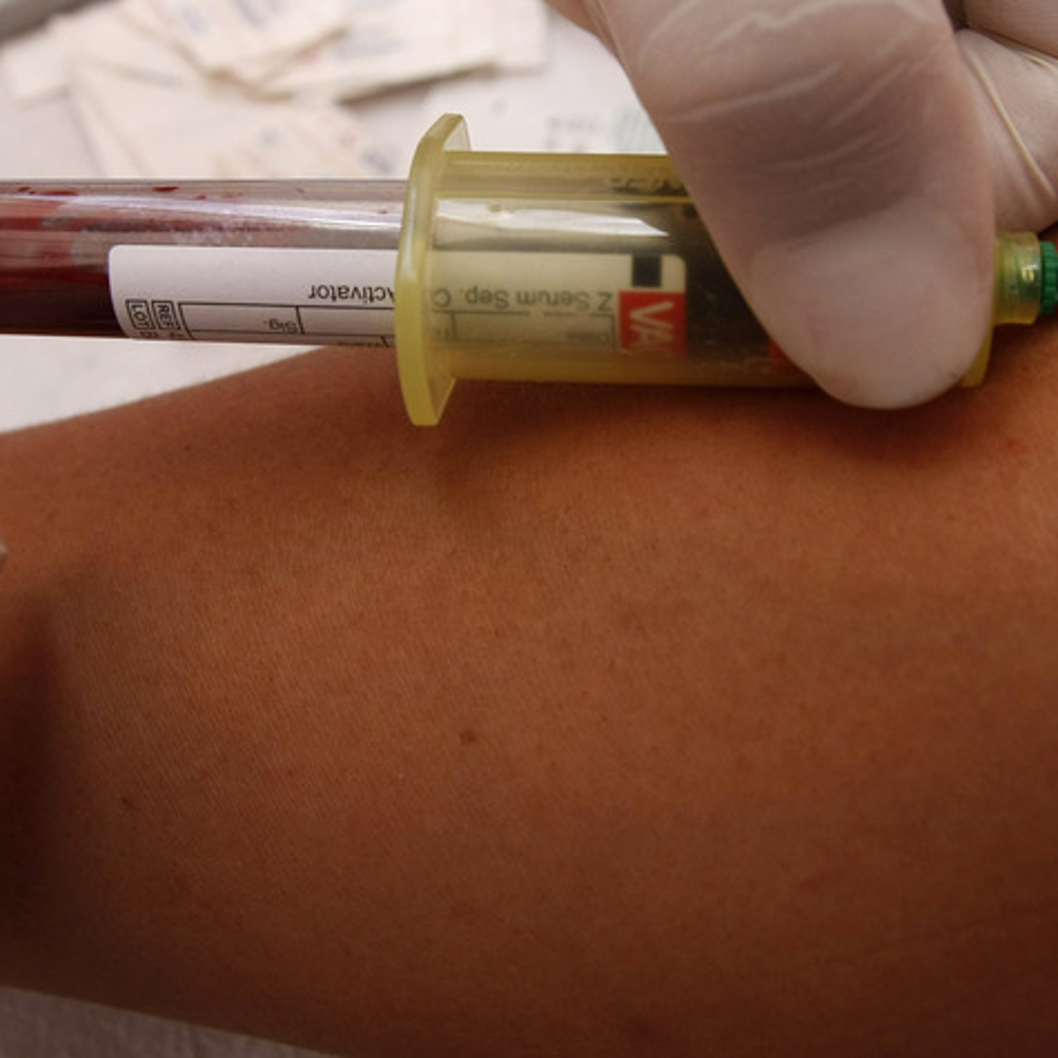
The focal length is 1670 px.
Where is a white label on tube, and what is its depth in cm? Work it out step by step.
Location: (252, 295)
Opposite edges: (108, 288), (390, 299)
Apparent size = √((390 - 108)² + (299 - 288)²) = 282 px
Real size ≈ 2.4 cm
Distance = focal length × real size / apparent size = 1670 × 2.4 / 282 = 14.2 cm
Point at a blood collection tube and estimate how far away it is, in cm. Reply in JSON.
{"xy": [350, 266], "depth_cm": 14.1}
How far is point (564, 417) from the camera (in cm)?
15.2
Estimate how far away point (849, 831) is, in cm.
13.0
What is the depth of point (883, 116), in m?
0.126
